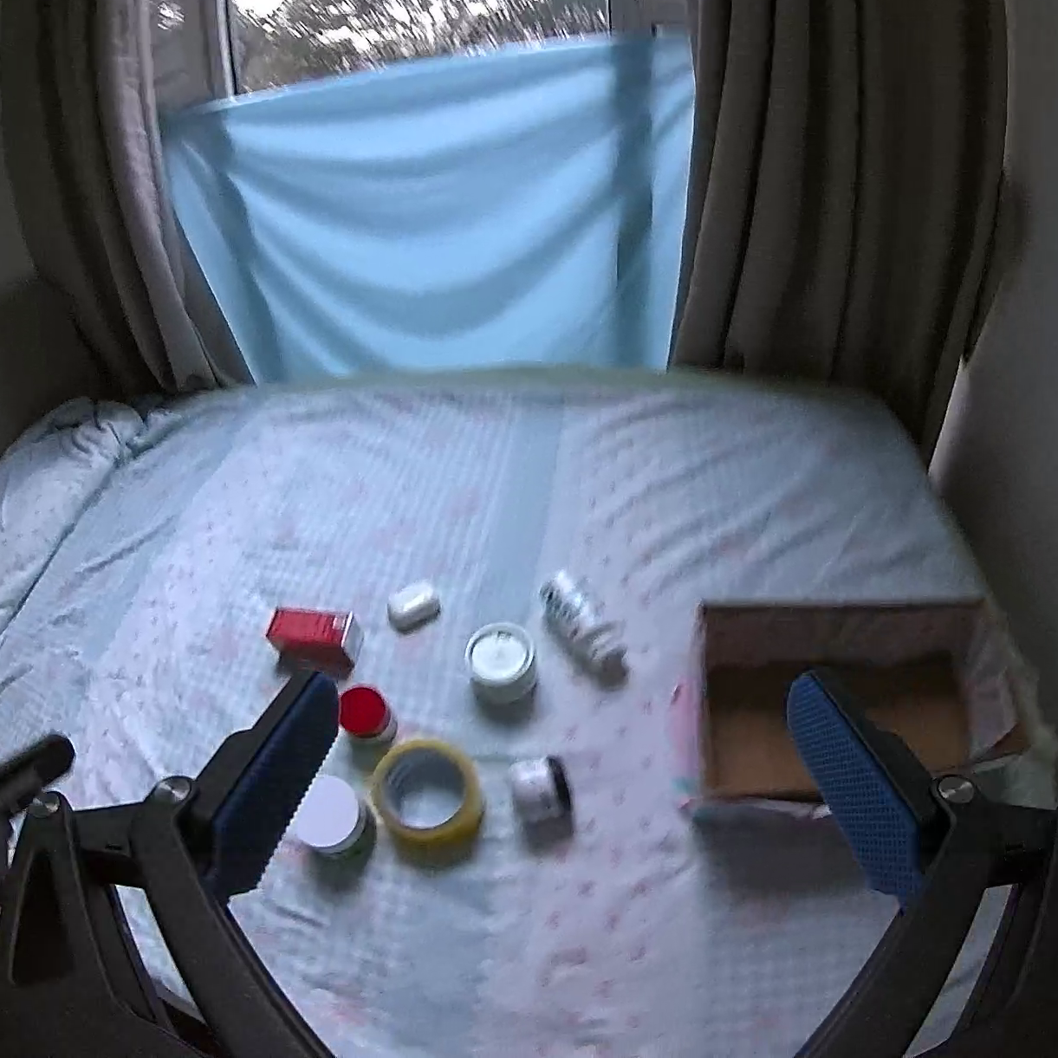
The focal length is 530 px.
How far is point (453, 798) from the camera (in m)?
0.425
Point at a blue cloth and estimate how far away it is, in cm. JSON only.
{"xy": [429, 218], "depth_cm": 94.4}
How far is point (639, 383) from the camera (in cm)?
85.1
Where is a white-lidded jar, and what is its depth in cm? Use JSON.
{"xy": [334, 817], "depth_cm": 37.1}
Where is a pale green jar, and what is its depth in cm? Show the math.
Location: (503, 658)
Opposite edges: (493, 624), (513, 705)
Span in pixels = sqrt((513 - 493)^2 + (705 - 624)^2) = 83 px
Real span ≈ 8.1 cm
Depth = focal length * real span / span in pixels = 530 * 8.1 / 83 = 51.7 cm
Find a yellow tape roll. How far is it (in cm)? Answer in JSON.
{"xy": [429, 791], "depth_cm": 43.0}
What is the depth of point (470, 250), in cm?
98.9
